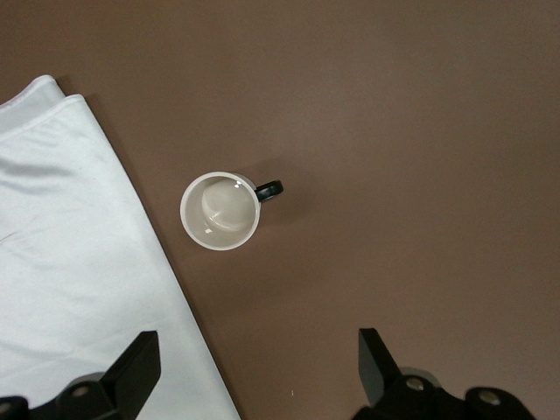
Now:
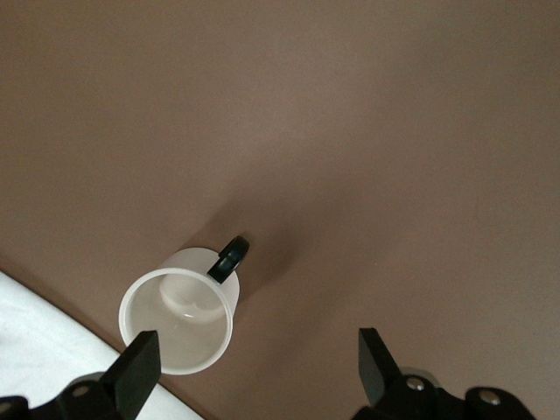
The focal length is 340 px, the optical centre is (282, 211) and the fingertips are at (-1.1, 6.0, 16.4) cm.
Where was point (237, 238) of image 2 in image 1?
[277, 181]
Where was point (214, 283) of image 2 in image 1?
[257, 198]
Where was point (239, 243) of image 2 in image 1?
[279, 184]
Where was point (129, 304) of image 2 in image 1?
[190, 191]
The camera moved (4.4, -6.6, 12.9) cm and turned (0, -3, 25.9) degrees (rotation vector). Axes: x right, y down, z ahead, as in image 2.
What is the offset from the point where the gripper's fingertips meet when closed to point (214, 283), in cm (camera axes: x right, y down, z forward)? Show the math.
In image 1: (257, 198)
Lens distortion: small
Corrected for the turn = (257, 198) rotated by (0, 3, -25.9) degrees = (271, 206)
Parallax in y = 206 − 283 = -77 px
Pixels from centre = 206 − 211 = -5 px
Depth = (focal length × move down − pixels from centre × move ahead) / parallax = (340 × (-6.6) − (-5) × 12.9) / (-77) = (-2244 − (-64.5)) / (-77) = -2179.5 / (-77) = 28.3 cm
Right of the camera = (x − centre x) × depth / focal length = (214 − 282) × 28.3 / 340 = -5.7 cm
Down from the camera = (y − centre y) × depth / focal length = (283 − 211) × 28.3 / 340 = 6.0 cm
From the fingertips = (right, down, depth) − fingertips = (-5.7, 6.0, 28.3) − (-1.1, 6.0, 16.4) = (-4.6, 0.0, 11.9) cm
Would the fingertips close on that exact spot? no
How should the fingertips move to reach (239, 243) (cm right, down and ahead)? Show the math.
In image 1: (279, 184)
Lens distortion: small
Corrected for the turn = (279, 184) rotated by (0, 3, -25.9) degrees = (285, 184)
Parallax in y = 184 − 243 = -59 px
Pixels from centre = 184 − 211 = -27 px
Depth = (focal length × move down − pixels from centre × move ahead) / parallax = (340 × (-6.6) − (-27) × 12.9) / (-59) = (-2244 − (-348.3)) / (-59) = -1895.7 / (-59) = 32.1 cm
Right of the camera = (x − centre x) × depth / focal length = (239 − 282) × 32.1 / 340 = -4.1 cm
Down from the camera = (y − centre y) × depth / focal length = (243 − 211) × 32.1 / 340 = 3.0 cm
From the fingertips = (right, down, depth) − fingertips = (-4.1, 3.0, 32.1) − (-1.1, 6.0, 16.4) = (-3.0, -3.0, 15.7) cm
Would the fingertips close on that exact spot? no
